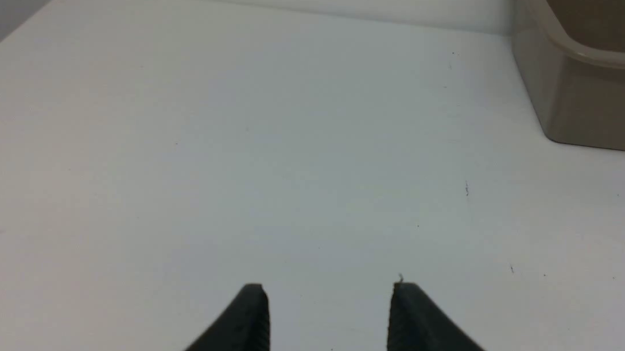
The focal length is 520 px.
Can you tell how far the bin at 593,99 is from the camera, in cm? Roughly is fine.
36
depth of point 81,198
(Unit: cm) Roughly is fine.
32
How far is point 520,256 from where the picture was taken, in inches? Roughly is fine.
12
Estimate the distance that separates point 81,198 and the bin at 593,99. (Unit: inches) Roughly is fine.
14
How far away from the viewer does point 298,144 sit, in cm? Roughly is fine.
38
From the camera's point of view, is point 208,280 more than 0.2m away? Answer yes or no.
Yes.
